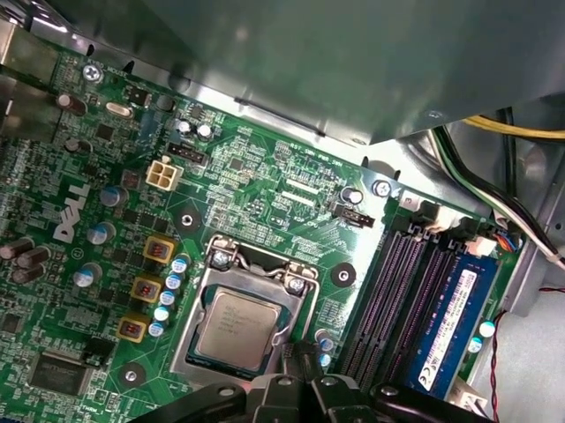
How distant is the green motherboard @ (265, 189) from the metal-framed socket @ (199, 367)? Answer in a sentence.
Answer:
The distance from the metal-framed socket @ (199, 367) to the green motherboard @ (265, 189) is 8 centimetres.
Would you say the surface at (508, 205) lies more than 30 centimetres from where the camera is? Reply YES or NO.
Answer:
NO
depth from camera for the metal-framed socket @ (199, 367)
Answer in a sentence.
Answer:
The distance between the lens and the metal-framed socket @ (199, 367) is 15 centimetres.
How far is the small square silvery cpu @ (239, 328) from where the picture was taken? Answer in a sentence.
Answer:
The distance from the camera to the small square silvery cpu @ (239, 328) is 15 centimetres.
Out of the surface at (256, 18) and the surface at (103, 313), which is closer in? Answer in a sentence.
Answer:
The nearer to the camera, of the surface at (256, 18) and the surface at (103, 313), is the surface at (256, 18).
